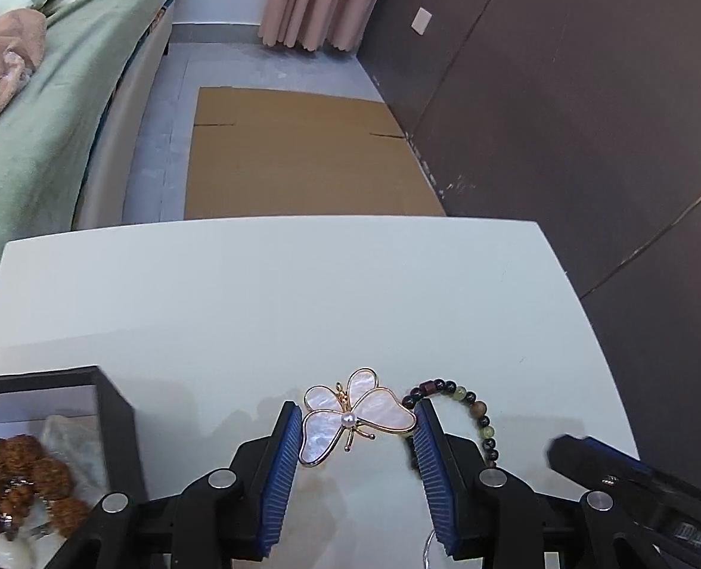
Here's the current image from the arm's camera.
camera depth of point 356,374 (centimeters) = 14
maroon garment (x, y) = Not in frame.
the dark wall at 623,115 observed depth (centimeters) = 49
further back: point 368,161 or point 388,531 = point 368,161
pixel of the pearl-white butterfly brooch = 349,420
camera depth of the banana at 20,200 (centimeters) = Banana not visible.
